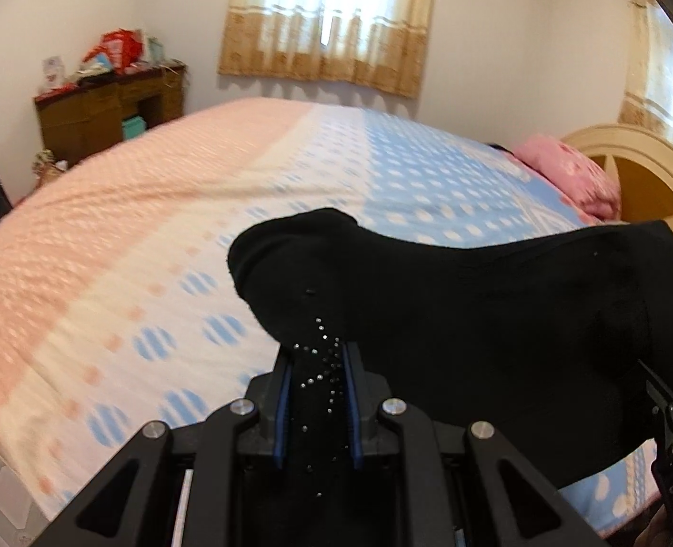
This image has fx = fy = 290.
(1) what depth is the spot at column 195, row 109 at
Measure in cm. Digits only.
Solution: 197.1
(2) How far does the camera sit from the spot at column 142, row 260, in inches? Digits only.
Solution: 9.5
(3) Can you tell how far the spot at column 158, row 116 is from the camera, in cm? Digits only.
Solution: 166.4
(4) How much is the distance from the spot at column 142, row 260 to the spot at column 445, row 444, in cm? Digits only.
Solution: 28.7
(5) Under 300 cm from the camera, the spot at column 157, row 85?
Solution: yes
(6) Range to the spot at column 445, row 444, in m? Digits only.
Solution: 0.064
